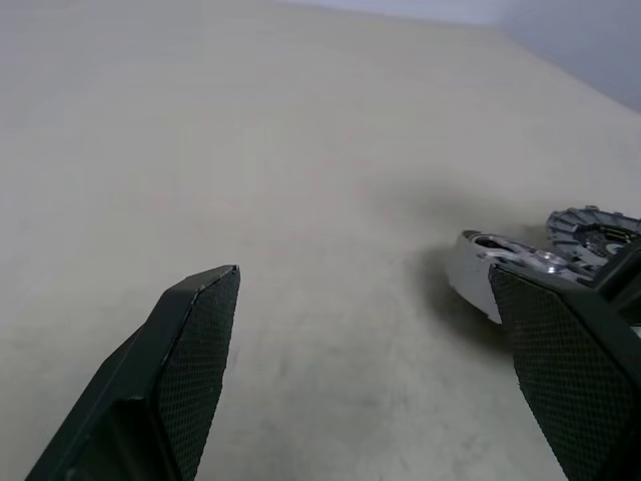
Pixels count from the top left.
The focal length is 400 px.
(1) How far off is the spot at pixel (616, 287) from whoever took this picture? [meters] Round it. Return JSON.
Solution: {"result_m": 0.14}
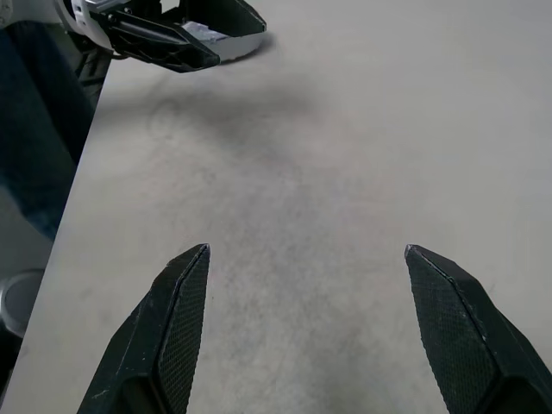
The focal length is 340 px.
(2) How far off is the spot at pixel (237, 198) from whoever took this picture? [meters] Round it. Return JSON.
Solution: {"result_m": 0.23}
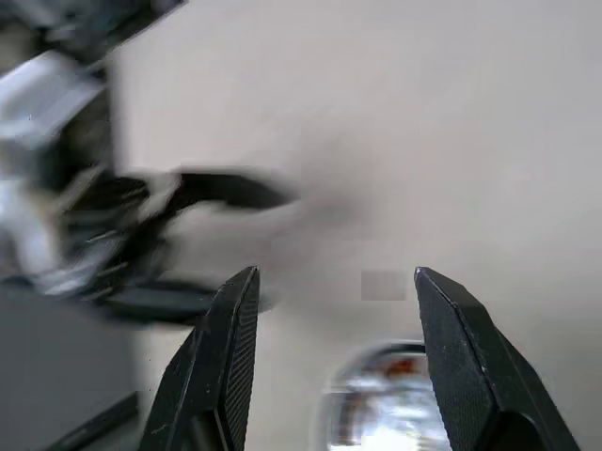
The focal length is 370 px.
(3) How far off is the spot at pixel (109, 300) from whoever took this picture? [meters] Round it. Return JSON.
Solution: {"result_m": 0.16}
